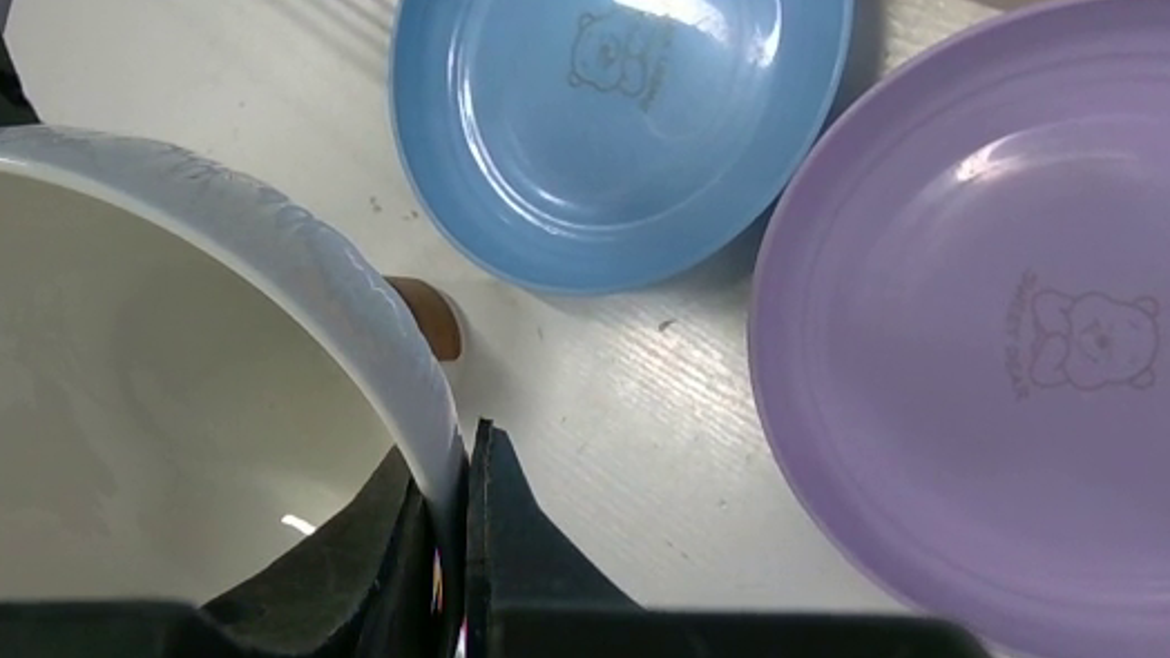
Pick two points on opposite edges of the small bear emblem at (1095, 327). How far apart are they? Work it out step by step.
Physical span: about 3.0 cm
Opposite edges: (1095, 293), (1095, 389)
Span in pixels = 389 - 293 = 96 px
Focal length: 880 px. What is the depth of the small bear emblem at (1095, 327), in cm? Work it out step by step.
Depth = focal length * physical span / span in pixels = 880 * 3.0 / 96 = 27.5 cm
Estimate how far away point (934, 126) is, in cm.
29.0
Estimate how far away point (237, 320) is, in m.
0.16
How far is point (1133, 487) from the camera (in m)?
0.27
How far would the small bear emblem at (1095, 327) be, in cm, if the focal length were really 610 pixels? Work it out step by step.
Depth = focal length * physical span / span in pixels = 610 * 3.0 / 96 = 19.1 cm
